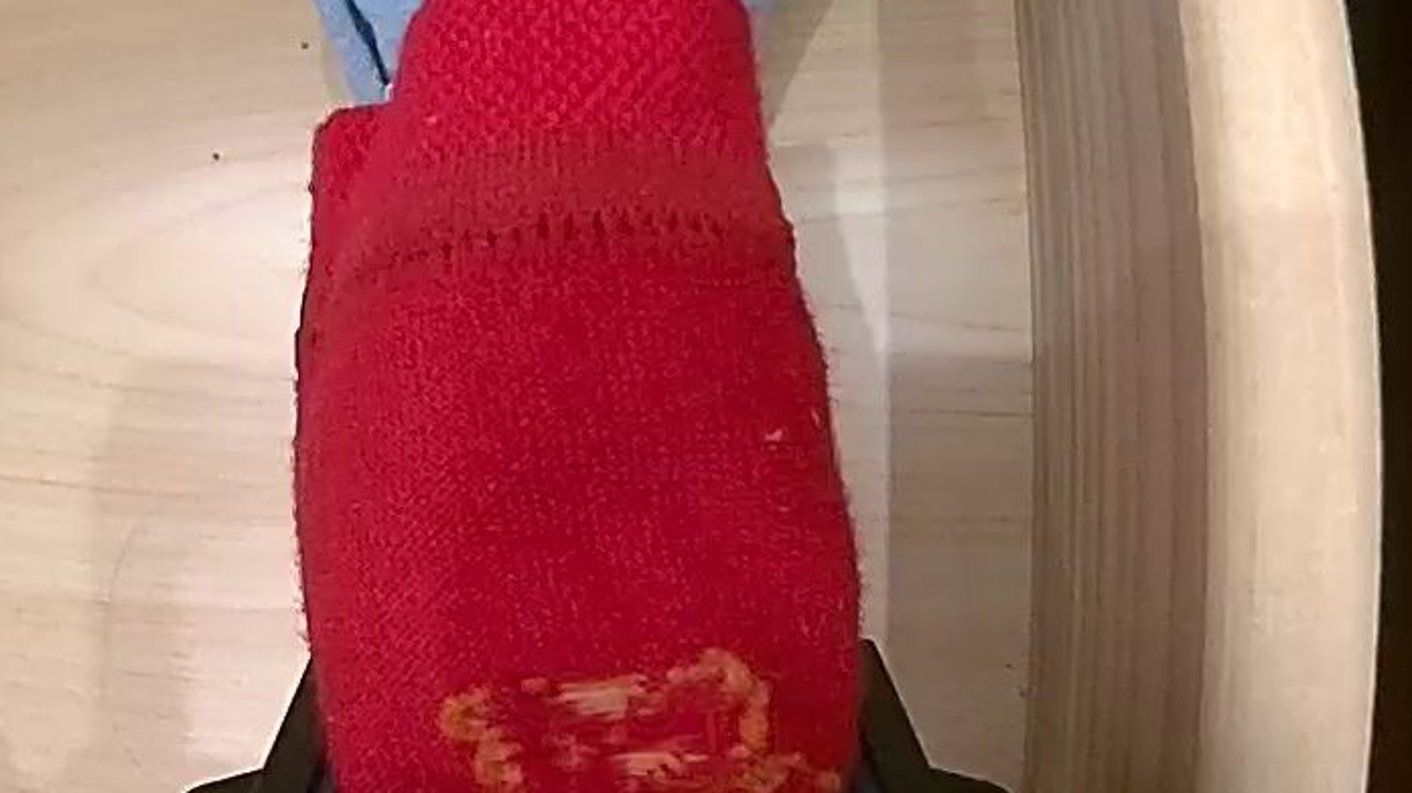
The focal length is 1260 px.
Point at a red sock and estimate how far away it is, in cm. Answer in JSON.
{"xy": [571, 514], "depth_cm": 8.9}
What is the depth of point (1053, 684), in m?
0.120
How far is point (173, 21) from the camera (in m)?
0.154
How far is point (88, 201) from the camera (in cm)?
15.4
